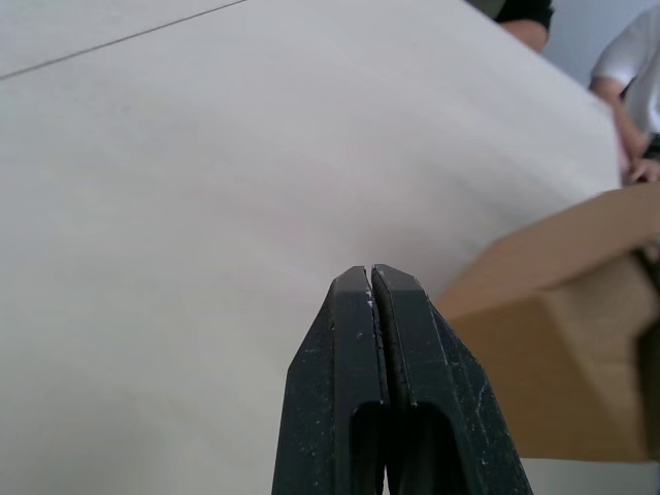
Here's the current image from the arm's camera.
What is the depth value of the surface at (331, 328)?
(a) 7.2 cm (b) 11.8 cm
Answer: (a)
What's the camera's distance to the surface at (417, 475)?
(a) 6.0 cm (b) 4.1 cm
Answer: (a)
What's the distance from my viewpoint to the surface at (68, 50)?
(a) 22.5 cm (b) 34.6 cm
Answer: (a)
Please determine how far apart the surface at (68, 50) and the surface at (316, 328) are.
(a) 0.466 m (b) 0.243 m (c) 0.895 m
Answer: (b)
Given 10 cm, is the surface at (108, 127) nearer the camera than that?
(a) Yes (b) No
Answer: (b)
